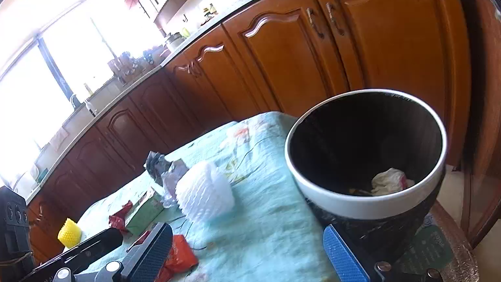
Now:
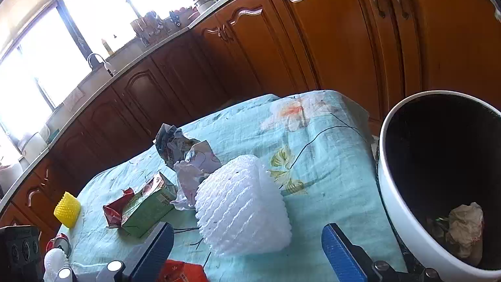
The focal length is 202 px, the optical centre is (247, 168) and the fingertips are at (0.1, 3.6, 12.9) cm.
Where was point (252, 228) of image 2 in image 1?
[210, 203]
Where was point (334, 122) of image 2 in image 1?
[267, 135]
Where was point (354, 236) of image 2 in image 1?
[271, 197]
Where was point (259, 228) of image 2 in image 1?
[214, 202]
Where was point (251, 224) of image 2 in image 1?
[210, 201]
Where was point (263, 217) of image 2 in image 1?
[215, 194]
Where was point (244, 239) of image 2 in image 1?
[207, 211]
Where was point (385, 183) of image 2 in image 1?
[288, 163]
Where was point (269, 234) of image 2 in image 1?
[220, 204]
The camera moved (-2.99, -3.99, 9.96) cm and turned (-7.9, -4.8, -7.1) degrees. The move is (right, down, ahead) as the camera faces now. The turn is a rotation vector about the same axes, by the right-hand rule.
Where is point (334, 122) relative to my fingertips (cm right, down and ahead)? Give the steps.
In image 1: (267, 135)
Lens distortion: too large to triangulate
Depth by eye ≈ 21.1 cm
Right of the camera ≈ 9.9 cm
Down from the camera ≈ -5.2 cm
From the fingertips = (right, down, depth) − fingertips = (9.9, -5.2, 21.1) − (0.1, 3.6, 12.9) = (9.8, -8.8, 8.2) cm
Would closing now pinch that exact spot? no
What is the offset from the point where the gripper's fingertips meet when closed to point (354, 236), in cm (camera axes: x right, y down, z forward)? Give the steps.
In image 1: (271, 197)
Lens distortion: too large to triangulate
Depth by eye ≈ 11.7 cm
Right of the camera ≈ 7.2 cm
Down from the camera ≈ 4.5 cm
From the fingertips = (right, down, depth) − fingertips = (7.2, 4.5, 11.7) − (0.1, 3.6, 12.9) = (7.1, 0.9, -1.2) cm
Would closing now pinch that exact spot? no
